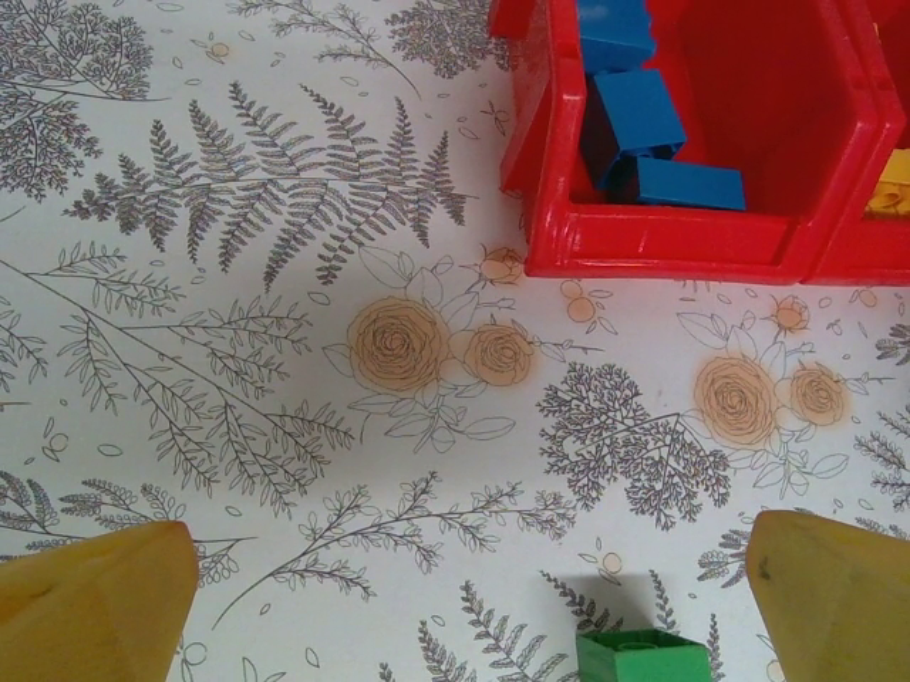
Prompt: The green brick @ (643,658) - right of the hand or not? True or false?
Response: true

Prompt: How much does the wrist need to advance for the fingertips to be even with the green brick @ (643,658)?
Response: 4.0 cm

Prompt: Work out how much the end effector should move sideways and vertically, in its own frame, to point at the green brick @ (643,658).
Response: right: 5.5 cm and down: 9.0 cm

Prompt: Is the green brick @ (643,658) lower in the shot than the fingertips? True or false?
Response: true

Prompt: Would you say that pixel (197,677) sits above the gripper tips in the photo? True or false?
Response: false

